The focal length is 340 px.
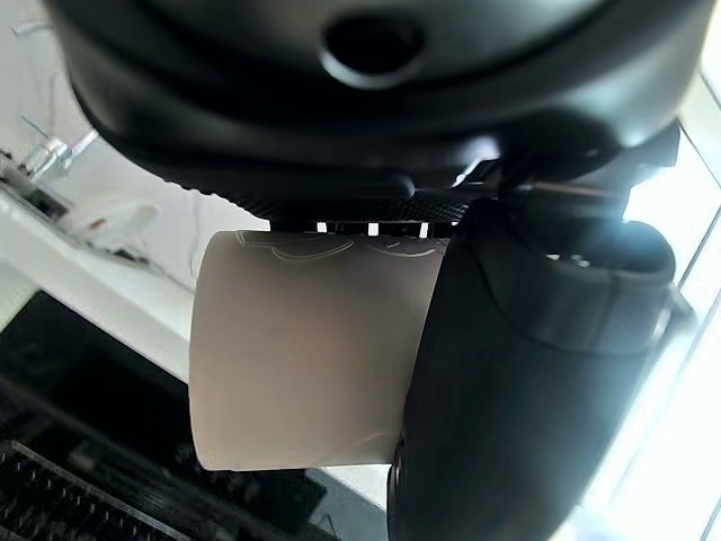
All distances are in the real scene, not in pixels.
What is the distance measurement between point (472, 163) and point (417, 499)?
7.2 cm

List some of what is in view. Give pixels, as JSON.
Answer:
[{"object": "cup", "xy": [310, 351]}]

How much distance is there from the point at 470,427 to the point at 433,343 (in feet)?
0.06

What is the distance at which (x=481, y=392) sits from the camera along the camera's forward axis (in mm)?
63

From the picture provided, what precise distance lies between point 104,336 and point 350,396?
1.295 ft

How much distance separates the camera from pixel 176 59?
42 mm

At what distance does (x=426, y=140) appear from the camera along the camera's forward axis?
0.05 meters

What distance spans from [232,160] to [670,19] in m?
0.06

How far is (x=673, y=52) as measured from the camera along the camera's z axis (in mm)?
40

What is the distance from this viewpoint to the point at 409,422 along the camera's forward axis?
0.259ft

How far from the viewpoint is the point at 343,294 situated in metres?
0.09

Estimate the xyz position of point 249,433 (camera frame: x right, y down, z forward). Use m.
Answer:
(-0.031, 0.037, 0.085)

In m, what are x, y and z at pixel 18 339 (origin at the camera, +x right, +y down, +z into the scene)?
(-0.358, 0.055, 0.338)

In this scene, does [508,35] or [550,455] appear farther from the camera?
[550,455]

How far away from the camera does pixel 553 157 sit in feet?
0.17

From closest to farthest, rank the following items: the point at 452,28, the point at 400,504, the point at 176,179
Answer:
the point at 452,28 < the point at 176,179 < the point at 400,504

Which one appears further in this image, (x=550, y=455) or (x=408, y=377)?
(x=408, y=377)

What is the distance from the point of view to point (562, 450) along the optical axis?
0.06 metres
